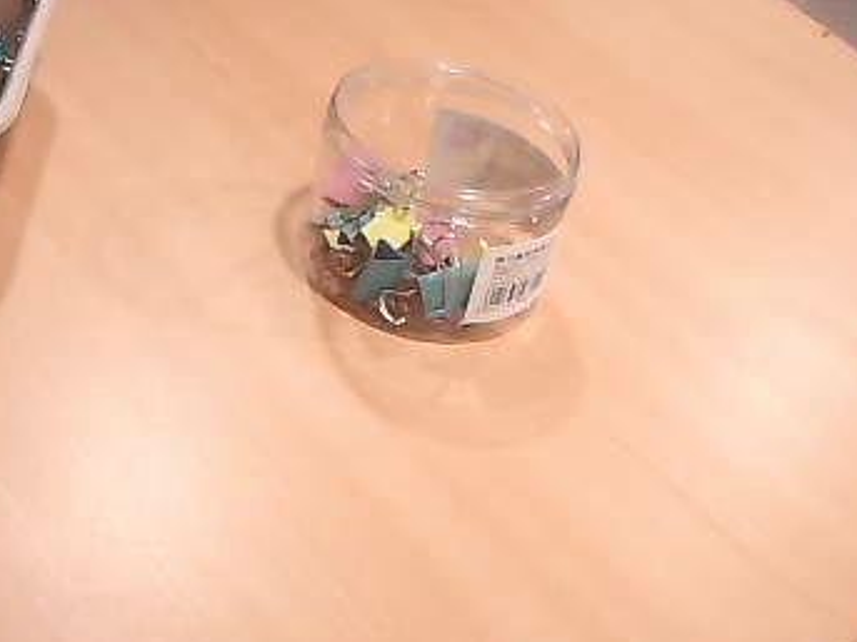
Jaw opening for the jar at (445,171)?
3.7 inches
